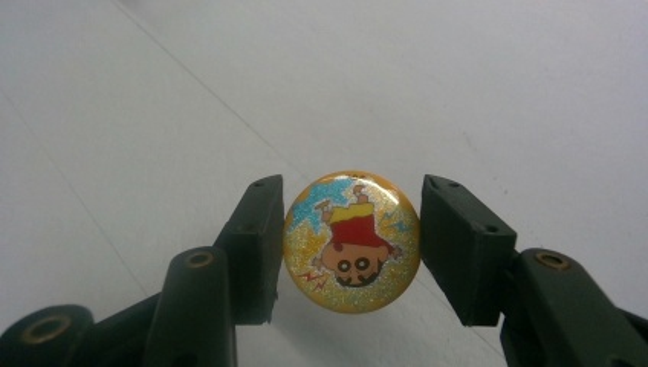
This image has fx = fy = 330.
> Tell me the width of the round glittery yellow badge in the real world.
About 3.5 cm across.
